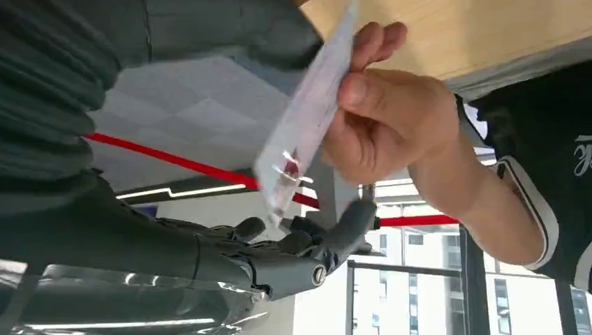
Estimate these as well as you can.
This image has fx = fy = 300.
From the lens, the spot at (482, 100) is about 78.6 centimetres away.
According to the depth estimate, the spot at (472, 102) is 81.8 centimetres from the camera.
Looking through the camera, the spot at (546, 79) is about 65.6 centimetres away.
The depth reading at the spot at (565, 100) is 61.2 centimetres.
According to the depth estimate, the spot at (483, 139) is 92.1 centimetres from the camera.
